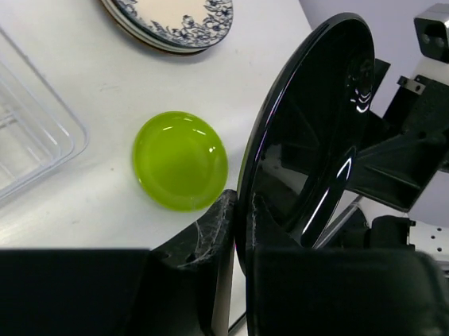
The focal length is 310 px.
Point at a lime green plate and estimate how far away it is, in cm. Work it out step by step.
Location: (179, 153)
Edge pixels: (180, 112), (180, 210)
Apparent size = 210 − 112 = 98 px
Real size ≈ 14.8 cm
Distance from the camera = focal length × real size / apparent size = 310 × 14.8 / 98 = 46.8 cm
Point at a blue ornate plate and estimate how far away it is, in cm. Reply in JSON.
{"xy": [177, 11], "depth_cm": 47.3}
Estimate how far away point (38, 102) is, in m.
0.367
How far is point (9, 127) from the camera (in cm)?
34.4
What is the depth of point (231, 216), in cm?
11.4
